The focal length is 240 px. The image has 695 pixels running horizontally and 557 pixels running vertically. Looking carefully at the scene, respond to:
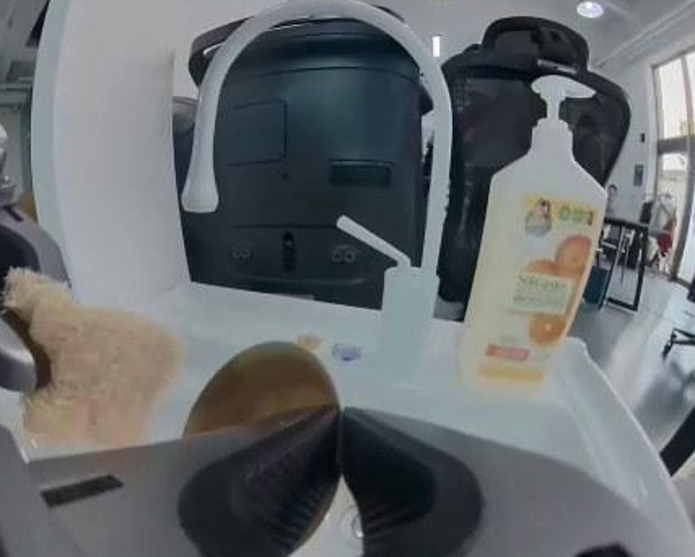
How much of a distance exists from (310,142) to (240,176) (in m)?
0.163

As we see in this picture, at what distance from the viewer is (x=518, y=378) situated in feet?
0.680

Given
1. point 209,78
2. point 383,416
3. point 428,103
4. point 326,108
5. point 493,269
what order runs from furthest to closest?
point 428,103, point 326,108, point 493,269, point 209,78, point 383,416

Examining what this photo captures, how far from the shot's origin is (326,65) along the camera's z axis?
1.262ft

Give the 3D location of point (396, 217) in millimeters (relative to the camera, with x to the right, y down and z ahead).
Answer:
(98, -123, 483)

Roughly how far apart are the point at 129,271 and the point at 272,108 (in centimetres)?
40.8

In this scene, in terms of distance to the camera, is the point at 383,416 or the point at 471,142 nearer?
the point at 383,416

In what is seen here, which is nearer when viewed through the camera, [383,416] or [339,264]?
[383,416]

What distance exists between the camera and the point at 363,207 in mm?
470

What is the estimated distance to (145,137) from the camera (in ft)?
1.134

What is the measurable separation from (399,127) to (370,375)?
0.443 m

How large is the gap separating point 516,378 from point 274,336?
0.982 ft

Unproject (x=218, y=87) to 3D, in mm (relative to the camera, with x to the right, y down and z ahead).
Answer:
(-98, -148, 149)

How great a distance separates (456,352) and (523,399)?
0.307ft

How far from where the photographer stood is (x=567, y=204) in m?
0.152

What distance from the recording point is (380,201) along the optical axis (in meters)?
0.468

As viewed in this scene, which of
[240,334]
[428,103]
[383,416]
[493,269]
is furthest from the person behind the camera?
[428,103]

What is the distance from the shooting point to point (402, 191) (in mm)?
472

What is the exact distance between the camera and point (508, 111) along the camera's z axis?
0.446 meters

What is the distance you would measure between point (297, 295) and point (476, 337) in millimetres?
391

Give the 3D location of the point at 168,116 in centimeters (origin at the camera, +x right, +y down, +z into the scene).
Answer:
(-35.7, -33.0, 37.9)

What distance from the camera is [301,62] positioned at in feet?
1.256
